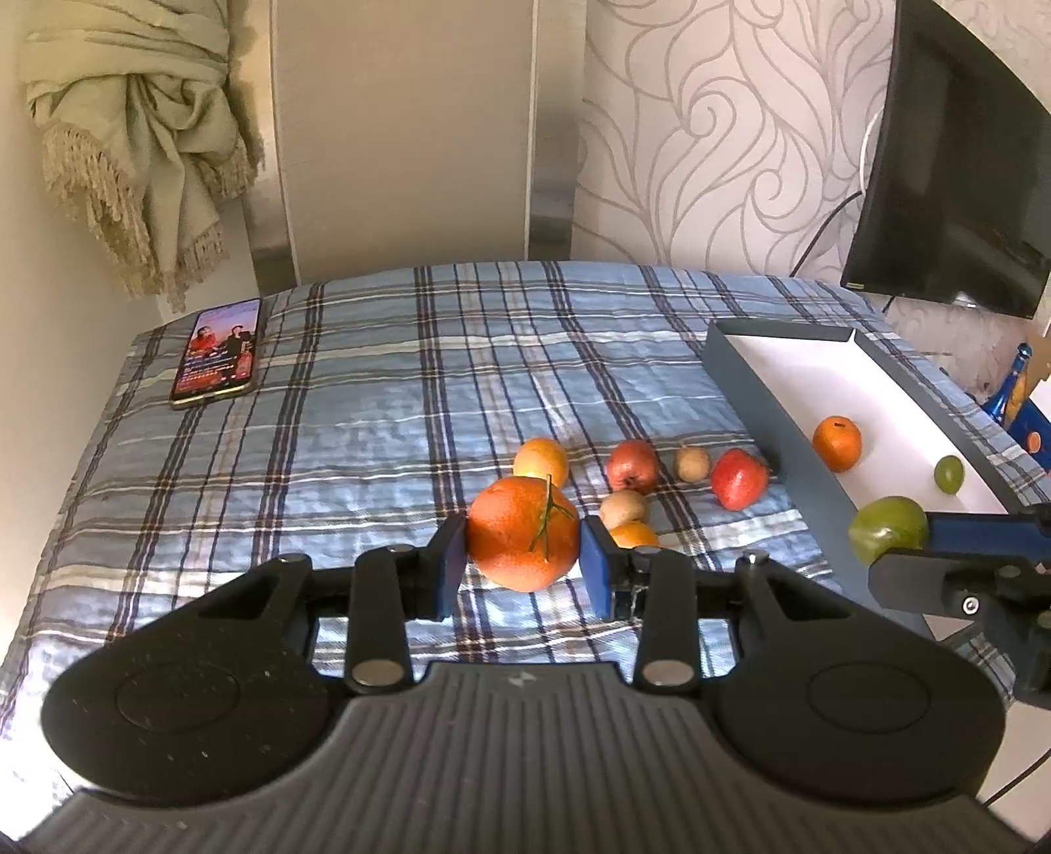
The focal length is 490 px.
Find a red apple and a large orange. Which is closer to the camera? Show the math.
Red apple: pixel (632, 466), depth ≈ 26.6 cm
Large orange: pixel (523, 529), depth ≈ 13.8 cm
Compare the depths: 13.8 < 26.6
Closer to the camera: large orange
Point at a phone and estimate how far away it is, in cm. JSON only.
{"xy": [217, 366], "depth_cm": 35.3}
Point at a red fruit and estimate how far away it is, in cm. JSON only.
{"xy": [739, 475], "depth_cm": 25.6}
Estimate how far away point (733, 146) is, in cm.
56.3
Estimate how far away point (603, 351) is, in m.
0.400
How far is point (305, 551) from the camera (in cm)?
23.4
